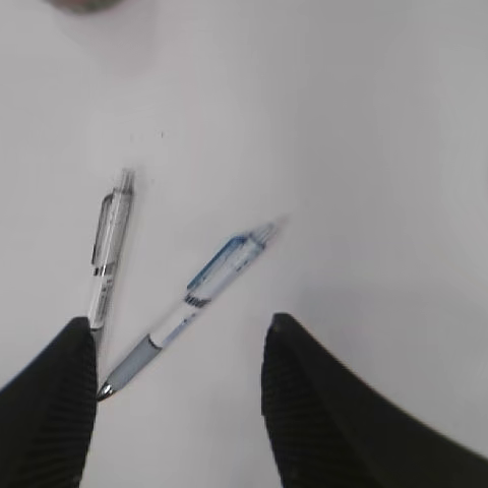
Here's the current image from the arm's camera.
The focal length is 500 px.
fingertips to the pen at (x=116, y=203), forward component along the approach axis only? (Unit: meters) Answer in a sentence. Only counting the approach direction, the pen at (x=116, y=203) is forward of the fingertip plane by 0.151 meters.
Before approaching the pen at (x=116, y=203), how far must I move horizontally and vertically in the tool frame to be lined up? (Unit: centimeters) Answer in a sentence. To line the gripper up with the pen at (x=116, y=203) in its own frame, it should move 3.0 centimeters to the left and 2.8 centimeters down.
